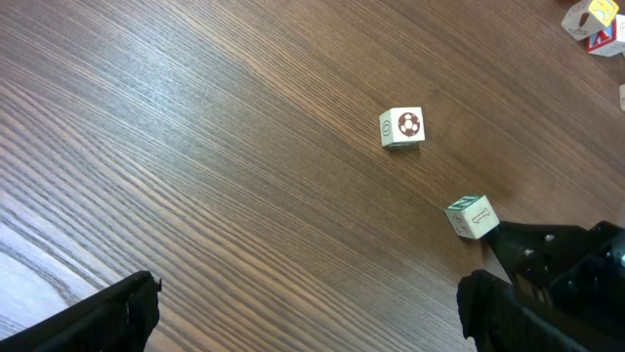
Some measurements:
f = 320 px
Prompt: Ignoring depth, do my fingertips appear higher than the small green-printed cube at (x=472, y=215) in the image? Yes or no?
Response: No

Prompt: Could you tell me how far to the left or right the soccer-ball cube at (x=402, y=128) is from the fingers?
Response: Right by 3.1 in

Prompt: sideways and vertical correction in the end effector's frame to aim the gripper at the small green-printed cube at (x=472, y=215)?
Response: Right by 5.7 in and down by 3.3 in

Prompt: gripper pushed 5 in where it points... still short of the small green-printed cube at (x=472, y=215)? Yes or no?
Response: Yes

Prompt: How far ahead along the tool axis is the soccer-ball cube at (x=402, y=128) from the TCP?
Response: 7.8 in

